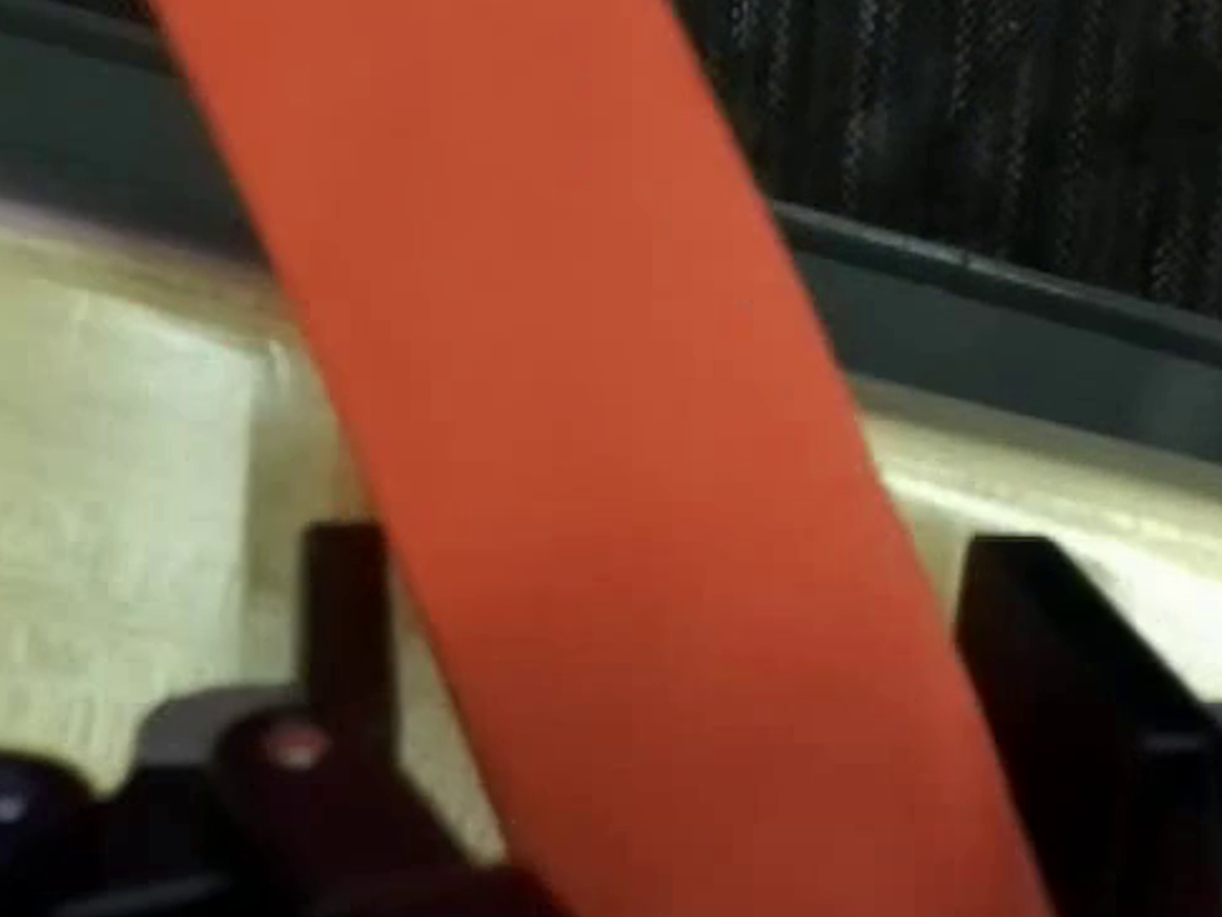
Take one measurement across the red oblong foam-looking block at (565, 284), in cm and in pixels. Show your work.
Actual span ~ 4.0 cm
Opposite edges: (328, 388), (760, 199)
Apparent span = sqrt((760 - 328)**2 + (388 - 199)**2) = 472 px
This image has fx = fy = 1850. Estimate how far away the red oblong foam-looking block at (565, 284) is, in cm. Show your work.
Distance from the camera = focal length * actual span / apparent span = 1850 * 4.0 / 472 = 15.7 cm
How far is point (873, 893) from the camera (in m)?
0.151
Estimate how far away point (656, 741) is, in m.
0.153
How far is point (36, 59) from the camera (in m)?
1.100
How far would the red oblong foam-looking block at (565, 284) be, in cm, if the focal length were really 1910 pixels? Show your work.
Distance from the camera = focal length * actual span / apparent span = 1910 * 4.0 / 472 = 16.2 cm
